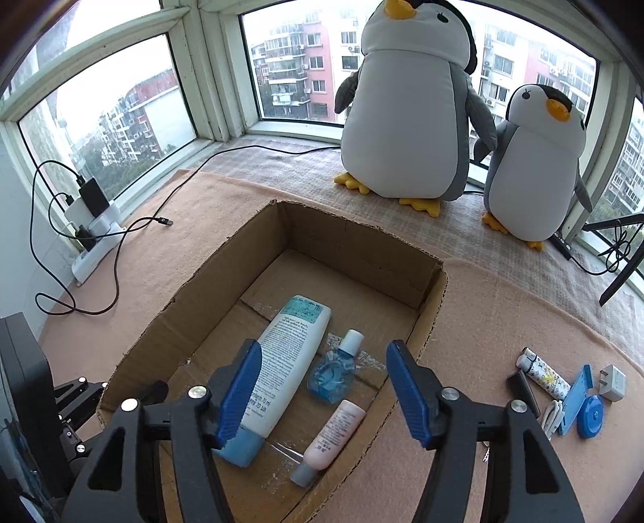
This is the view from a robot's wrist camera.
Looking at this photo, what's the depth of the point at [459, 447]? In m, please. Approximately 0.048 m
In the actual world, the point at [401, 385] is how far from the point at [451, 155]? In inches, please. Approximately 10.4 in
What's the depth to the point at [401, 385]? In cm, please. Approximately 9.0 cm
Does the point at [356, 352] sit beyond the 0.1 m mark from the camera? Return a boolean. True
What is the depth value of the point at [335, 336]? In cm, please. Approximately 20.5 cm
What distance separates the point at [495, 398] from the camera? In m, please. Approximately 0.160 m
